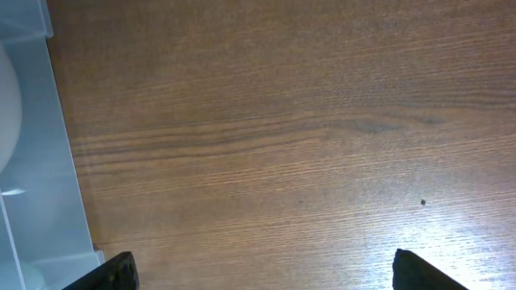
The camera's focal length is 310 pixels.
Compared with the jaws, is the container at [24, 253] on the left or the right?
left
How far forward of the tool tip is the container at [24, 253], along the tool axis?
6.4 inches
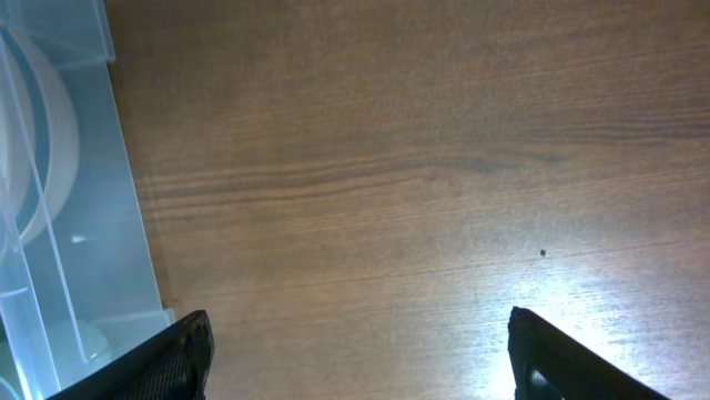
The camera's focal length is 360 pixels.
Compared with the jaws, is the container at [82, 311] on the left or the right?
left
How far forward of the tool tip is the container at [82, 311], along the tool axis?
6.4 inches
